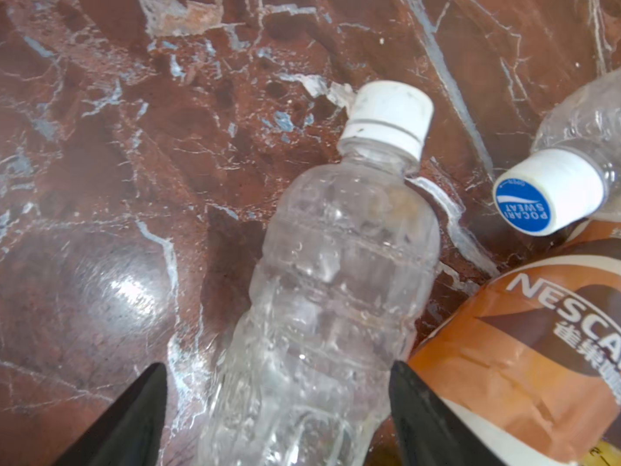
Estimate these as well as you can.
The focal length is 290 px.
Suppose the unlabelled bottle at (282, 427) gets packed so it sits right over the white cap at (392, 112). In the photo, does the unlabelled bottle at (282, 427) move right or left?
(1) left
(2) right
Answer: 2
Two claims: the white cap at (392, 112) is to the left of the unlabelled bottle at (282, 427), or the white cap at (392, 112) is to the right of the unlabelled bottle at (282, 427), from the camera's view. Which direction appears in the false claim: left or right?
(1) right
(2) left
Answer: 2
